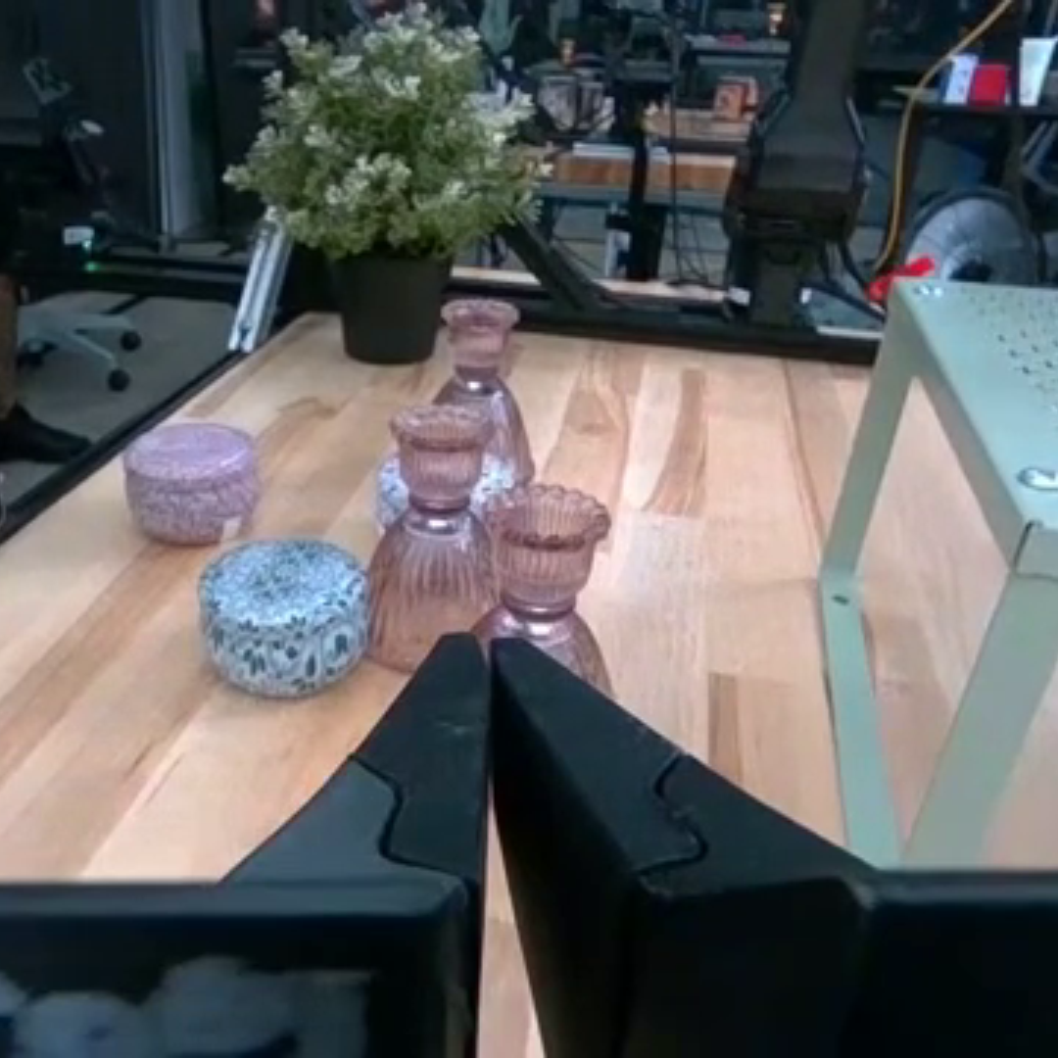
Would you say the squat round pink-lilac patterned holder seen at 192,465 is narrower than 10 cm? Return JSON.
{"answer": true}
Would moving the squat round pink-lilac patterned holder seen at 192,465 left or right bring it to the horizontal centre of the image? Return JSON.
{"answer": "right"}
